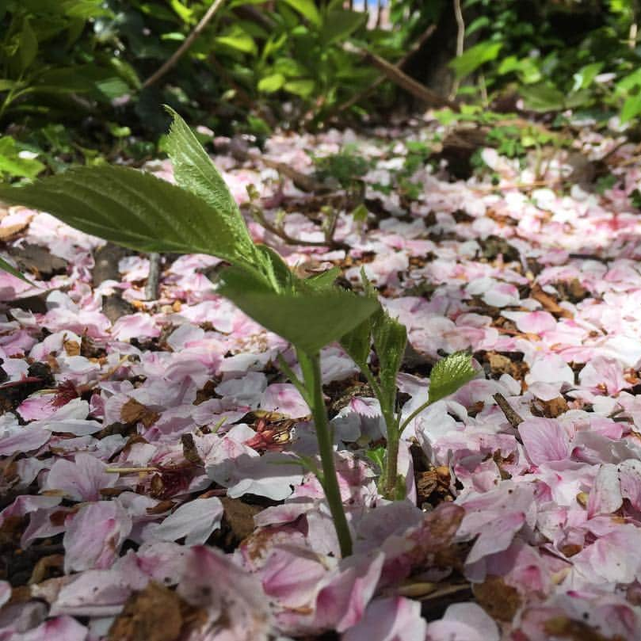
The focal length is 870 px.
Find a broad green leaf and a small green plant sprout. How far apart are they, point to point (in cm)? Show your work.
Broad green leaf: pixel (298, 310), depth ≈ 21.3 cm
Small green plant sprout: pixel (387, 380), depth ≈ 29.2 cm
Offset in the image plane ≈ 2.9 cm
Depth offset = 29.2 − 21.3 = 7.9 cm
Straight-line distance = √(offset in the image plane² + depth offset²) = √(2.9² + 7.9²) = 8.4 cm
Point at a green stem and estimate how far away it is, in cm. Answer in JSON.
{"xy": [329, 458], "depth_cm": 25.9}
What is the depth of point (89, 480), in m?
0.319
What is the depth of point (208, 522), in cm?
30.0
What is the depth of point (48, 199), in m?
0.232
